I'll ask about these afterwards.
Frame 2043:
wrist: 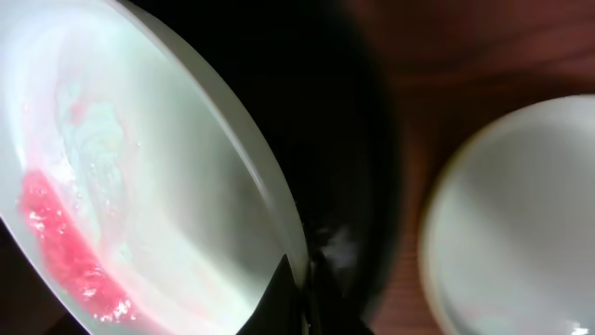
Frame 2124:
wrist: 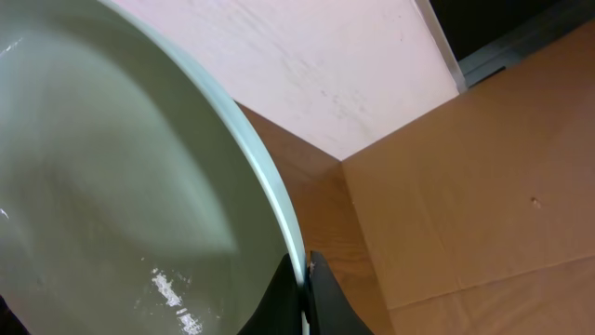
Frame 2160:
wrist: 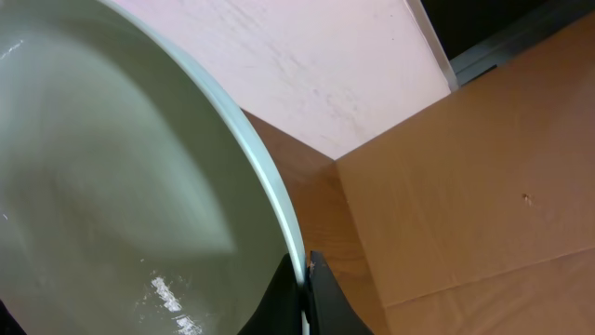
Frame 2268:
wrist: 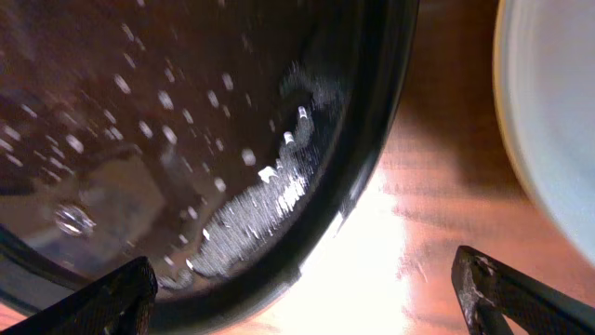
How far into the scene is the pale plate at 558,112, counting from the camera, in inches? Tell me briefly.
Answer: Depth: 3.7 in.
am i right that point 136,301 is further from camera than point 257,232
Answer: No
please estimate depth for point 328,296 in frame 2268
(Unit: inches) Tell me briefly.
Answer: It's 5.8 in away.
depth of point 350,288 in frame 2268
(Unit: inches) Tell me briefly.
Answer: The depth is 5.6 in.
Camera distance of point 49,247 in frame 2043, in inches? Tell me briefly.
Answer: It's about 5.5 in away.
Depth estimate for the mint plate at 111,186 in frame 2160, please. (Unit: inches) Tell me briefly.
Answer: It's 4.7 in away.
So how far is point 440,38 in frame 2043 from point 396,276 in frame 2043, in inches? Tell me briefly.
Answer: That's roughly 6.7 in.
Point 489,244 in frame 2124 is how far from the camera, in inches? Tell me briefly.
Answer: 22.0 in, roughly.
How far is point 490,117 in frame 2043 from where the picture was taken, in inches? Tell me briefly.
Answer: Its depth is about 8.3 in.
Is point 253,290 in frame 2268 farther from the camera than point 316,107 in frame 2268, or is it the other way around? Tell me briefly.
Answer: Point 253,290 in frame 2268 is more distant.
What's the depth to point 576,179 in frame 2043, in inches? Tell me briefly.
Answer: Roughly 8.1 in.
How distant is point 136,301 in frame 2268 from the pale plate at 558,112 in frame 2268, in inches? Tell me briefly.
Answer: My estimate is 5.5 in.
